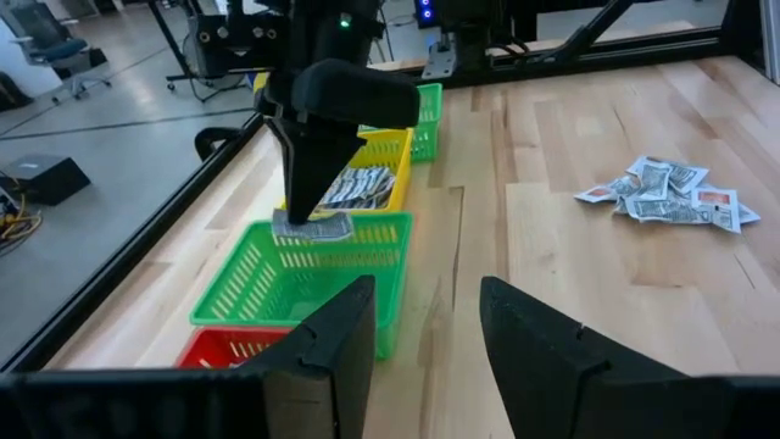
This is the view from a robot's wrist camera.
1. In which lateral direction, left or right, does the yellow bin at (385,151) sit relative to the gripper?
I'd say left.
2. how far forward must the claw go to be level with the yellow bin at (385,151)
Around 36.5 centimeters forward.
